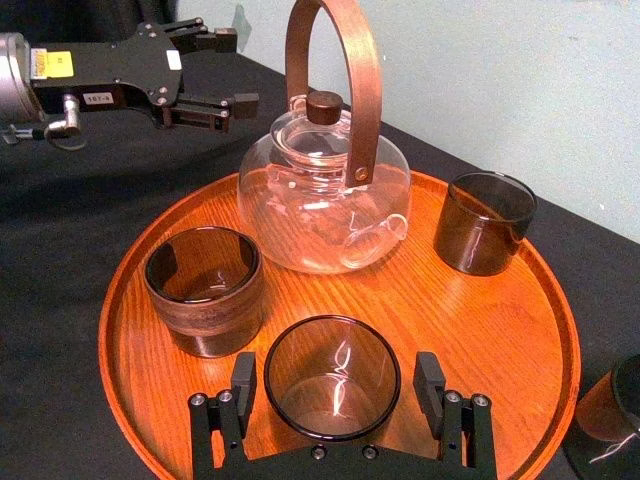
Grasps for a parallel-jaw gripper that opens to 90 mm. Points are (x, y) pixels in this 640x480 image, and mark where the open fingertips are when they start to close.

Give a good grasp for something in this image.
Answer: [[429, 208], [538, 240]]

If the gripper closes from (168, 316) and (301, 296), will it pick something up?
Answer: No

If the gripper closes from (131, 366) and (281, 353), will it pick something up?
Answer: No

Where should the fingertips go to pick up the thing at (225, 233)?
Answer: [[140, 314], [277, 274]]

